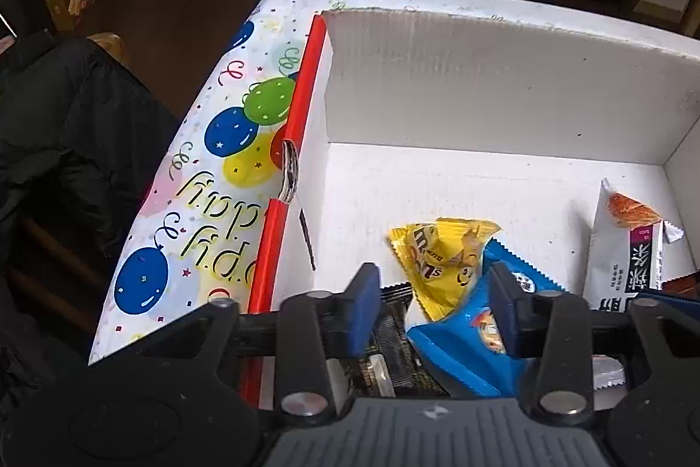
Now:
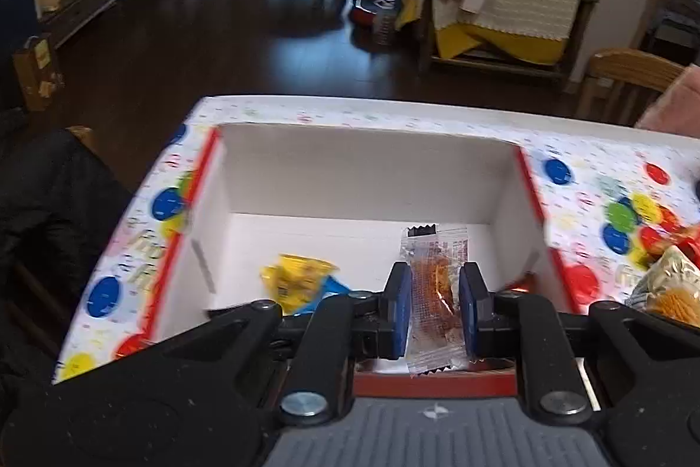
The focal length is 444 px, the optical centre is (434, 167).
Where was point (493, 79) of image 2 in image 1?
out of view
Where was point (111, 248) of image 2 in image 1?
[152, 200]
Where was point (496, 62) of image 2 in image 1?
out of view
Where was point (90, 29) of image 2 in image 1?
out of view
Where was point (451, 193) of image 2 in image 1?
[635, 125]
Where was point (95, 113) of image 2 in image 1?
[129, 26]
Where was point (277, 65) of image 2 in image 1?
out of view
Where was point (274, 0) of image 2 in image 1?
out of view
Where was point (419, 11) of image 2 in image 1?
out of view
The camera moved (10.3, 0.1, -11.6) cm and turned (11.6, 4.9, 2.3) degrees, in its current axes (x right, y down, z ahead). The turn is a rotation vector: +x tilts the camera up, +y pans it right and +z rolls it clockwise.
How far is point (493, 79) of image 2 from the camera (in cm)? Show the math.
In image 1: out of view, so can't triangulate
Depth ≈ 223.2 cm
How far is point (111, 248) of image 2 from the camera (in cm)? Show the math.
In image 1: (152, 200)
Lens distortion: too large to triangulate
Depth ≈ 33.8 cm
